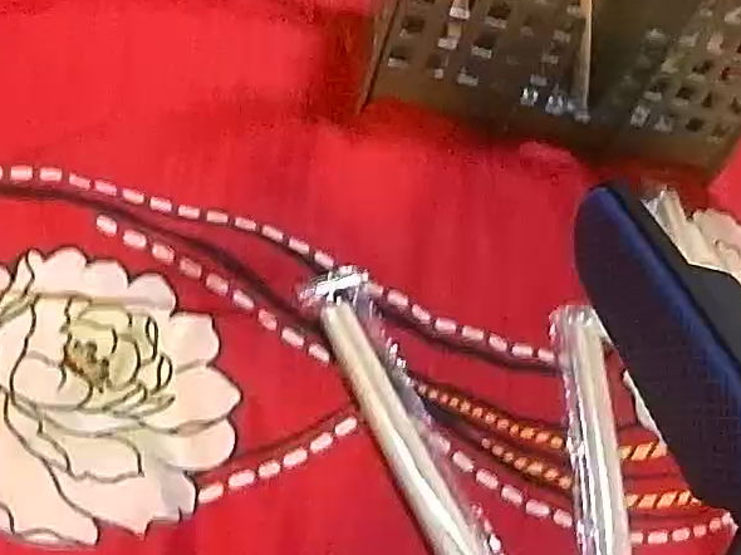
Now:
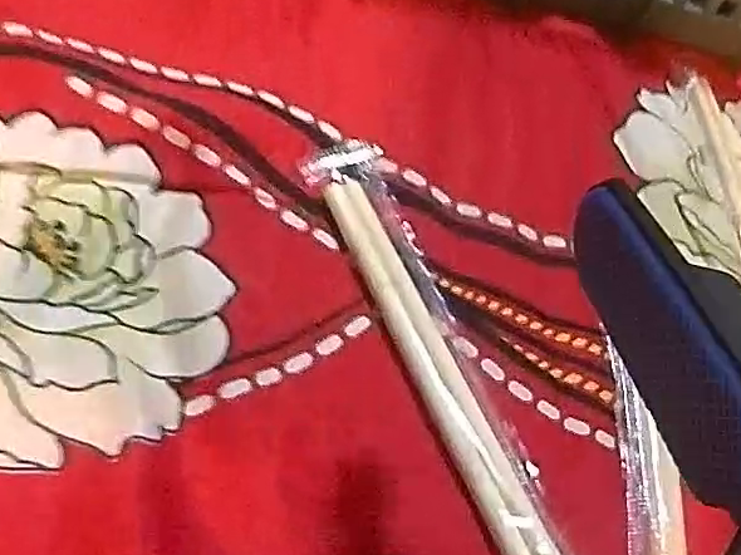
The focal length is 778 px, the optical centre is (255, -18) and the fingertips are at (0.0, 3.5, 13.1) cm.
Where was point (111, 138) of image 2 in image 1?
[134, 270]
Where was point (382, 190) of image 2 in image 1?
[369, 310]
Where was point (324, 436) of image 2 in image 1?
[317, 518]
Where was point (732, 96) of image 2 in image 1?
[701, 204]
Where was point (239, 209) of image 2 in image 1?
[244, 329]
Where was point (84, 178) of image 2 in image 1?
[112, 304]
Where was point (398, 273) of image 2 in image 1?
[381, 380]
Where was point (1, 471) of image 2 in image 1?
[48, 547]
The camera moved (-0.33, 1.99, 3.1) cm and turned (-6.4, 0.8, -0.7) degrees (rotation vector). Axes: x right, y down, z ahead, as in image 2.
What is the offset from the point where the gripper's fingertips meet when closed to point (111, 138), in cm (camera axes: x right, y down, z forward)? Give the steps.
Same point in image 1: (134, 270)
Lens distortion: too large to triangulate
Depth ≈ 19.1 cm
Right of the camera ≈ -3.6 cm
Down from the camera ≈ 4.0 cm
From the fingertips = (right, down, depth) − fingertips = (-3.6, 4.0, 19.1) − (0.0, 3.5, 13.1) = (-3.6, 0.5, 6.0) cm
Would the fingertips close on that exact spot? no
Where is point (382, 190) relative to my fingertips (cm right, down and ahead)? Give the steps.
Same point in image 1: (369, 310)
Lens distortion: too large to triangulate
Depth ≈ 19.6 cm
Right of the camera ≈ 3.3 cm
Down from the camera ≈ 5.4 cm
From the fingertips = (right, down, depth) − fingertips = (3.3, 5.4, 19.6) − (0.0, 3.5, 13.1) = (3.3, 1.9, 6.5) cm
Would the fingertips close on that exact spot? no
